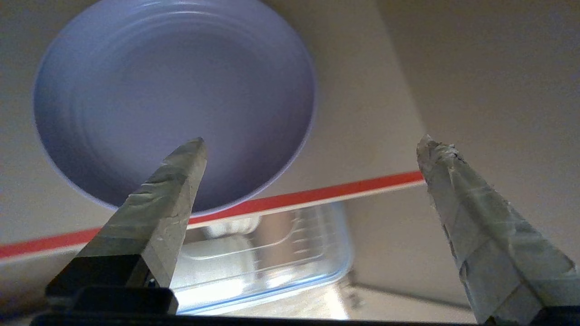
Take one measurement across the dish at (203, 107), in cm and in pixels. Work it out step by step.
True size ≈ 19.8 cm
Opposite edges: (33, 107), (314, 107)
Apparent size = 314 − 33 = 281 px
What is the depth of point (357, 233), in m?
0.44
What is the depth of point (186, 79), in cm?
24.4
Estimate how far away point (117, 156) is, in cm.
20.9
